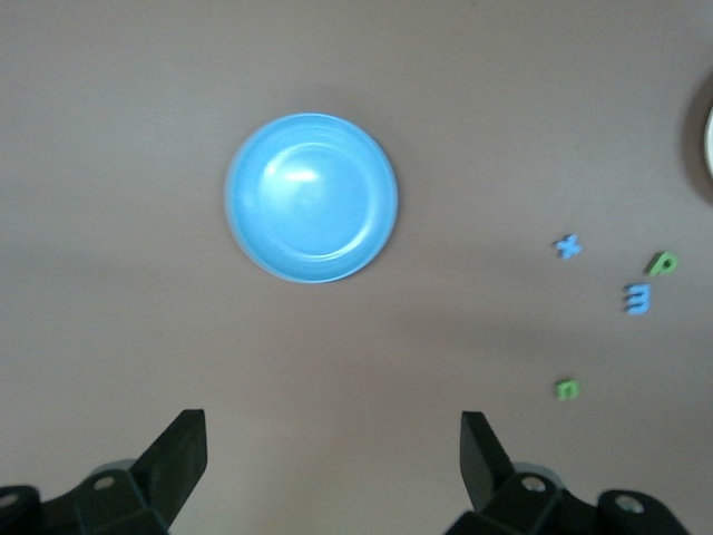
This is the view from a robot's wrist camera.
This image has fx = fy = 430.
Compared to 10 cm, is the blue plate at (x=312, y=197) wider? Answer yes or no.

yes

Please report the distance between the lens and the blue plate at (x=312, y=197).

about 528 mm

